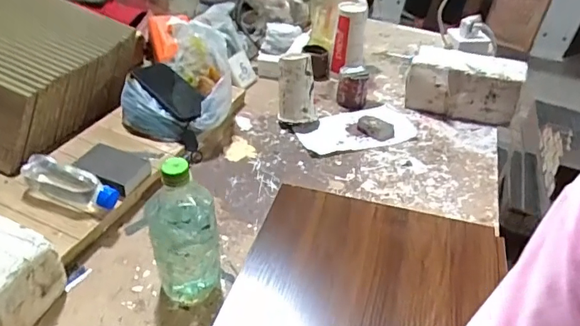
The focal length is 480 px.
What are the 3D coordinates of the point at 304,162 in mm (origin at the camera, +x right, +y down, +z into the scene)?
(27, -1, 922)

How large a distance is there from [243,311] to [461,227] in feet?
1.12

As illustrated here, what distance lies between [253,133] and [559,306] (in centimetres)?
83.3

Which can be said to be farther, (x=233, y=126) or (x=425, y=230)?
(x=233, y=126)

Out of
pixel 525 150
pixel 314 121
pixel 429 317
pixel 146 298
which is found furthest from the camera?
pixel 525 150

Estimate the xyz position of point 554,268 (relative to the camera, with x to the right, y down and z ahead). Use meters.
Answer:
(0.116, 0.046, 0.212)

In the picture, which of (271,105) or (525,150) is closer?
(271,105)

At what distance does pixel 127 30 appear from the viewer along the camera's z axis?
1.07 metres

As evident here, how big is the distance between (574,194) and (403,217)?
19.94 inches

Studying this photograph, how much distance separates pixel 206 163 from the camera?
0.89 metres

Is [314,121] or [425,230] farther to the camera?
[314,121]

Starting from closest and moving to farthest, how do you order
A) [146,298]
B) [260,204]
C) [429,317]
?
[429,317]
[146,298]
[260,204]

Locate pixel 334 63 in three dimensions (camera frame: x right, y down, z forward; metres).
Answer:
(0.125, -0.277, 1.348)

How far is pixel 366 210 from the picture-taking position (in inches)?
28.92

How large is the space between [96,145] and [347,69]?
22.25 inches

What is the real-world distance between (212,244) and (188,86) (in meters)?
0.49

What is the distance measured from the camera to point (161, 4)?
1.43 meters

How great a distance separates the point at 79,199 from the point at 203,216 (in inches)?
10.11

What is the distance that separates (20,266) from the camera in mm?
552

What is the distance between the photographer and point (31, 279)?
0.57m

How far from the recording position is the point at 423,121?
107.1 centimetres

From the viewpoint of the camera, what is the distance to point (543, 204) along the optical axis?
1758 millimetres

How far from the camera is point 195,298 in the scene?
0.64m
